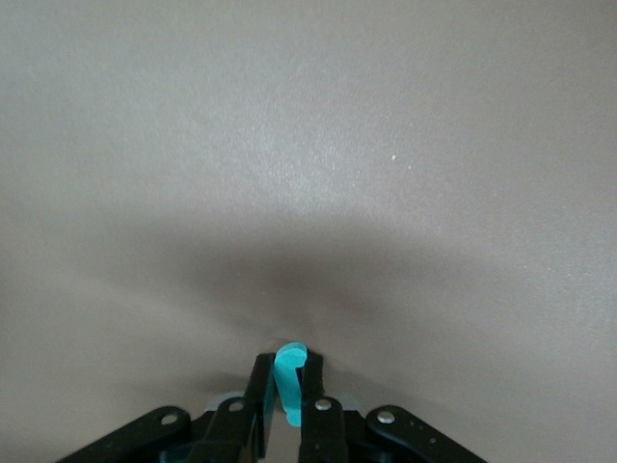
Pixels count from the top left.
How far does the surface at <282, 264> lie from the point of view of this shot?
around 15.8 centimeters
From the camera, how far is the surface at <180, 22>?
around 14.9 centimeters
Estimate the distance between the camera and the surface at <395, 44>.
around 15.2 centimeters
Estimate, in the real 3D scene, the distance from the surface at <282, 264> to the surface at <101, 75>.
around 10.6 centimeters
